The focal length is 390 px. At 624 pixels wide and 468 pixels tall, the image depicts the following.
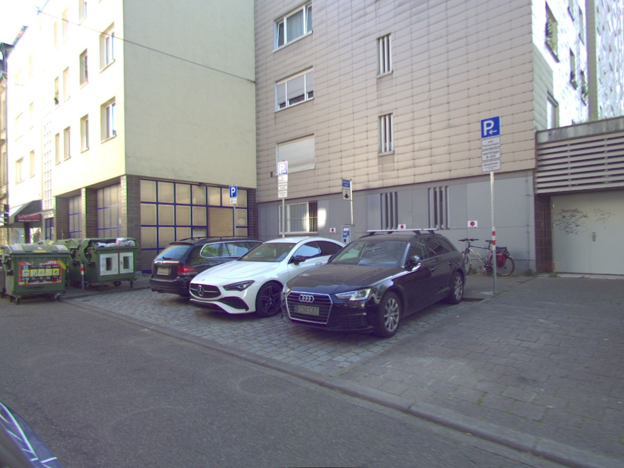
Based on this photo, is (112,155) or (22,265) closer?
(22,265)

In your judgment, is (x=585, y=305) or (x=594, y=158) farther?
(x=594, y=158)

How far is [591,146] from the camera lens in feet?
31.9

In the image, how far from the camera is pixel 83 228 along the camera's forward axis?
17423 mm

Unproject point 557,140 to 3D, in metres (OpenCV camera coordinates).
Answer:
(6.58, -2.44, 10.19)

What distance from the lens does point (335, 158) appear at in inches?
600

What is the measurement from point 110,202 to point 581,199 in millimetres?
17004

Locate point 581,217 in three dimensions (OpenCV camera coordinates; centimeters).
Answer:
(749, -45, 1055)

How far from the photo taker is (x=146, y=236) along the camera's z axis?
1506cm

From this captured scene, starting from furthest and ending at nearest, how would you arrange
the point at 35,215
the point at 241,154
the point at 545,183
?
the point at 35,215 > the point at 241,154 > the point at 545,183

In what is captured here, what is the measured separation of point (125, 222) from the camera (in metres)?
14.3

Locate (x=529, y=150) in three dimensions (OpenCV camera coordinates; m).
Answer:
(5.97, -2.24, 10.49)

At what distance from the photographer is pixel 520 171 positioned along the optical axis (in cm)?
1074

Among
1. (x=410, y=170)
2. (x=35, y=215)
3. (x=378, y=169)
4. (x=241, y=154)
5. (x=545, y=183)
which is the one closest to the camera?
(x=545, y=183)

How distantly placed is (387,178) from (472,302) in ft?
21.4

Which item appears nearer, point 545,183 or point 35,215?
point 545,183

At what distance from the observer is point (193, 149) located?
16.3 metres

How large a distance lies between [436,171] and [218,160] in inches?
375

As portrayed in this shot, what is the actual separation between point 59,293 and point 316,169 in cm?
966

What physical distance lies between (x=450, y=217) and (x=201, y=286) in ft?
27.3

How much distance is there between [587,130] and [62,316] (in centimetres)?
1299

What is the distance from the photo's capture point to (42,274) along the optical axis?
10.0 metres

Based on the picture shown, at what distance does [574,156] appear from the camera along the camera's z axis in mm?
9923
